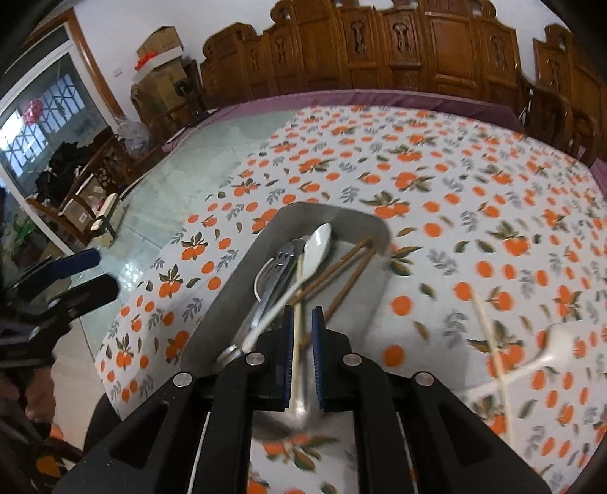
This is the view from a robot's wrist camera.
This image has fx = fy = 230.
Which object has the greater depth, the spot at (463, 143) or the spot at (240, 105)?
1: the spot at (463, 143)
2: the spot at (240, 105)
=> 2
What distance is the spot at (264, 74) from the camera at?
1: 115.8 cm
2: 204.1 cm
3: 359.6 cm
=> 1
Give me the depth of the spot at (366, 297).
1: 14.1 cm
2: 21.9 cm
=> 2
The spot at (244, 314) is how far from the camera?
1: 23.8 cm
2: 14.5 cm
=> 1
